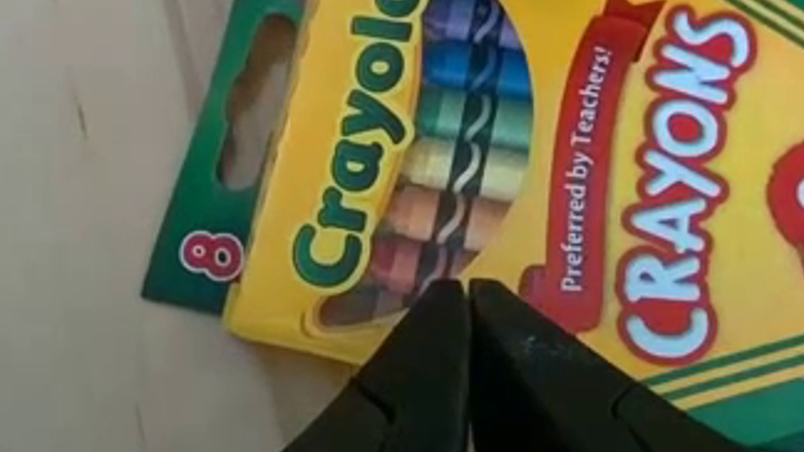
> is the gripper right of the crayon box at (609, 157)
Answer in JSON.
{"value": false}
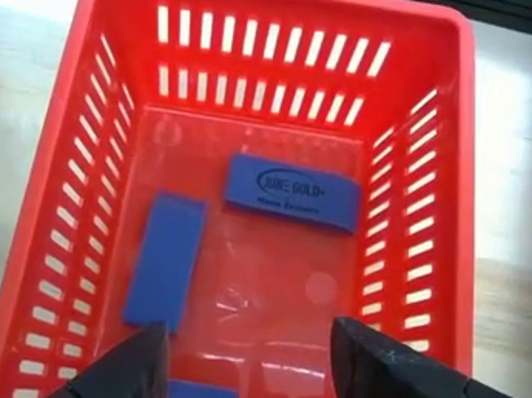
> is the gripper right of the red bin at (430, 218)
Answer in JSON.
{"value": false}
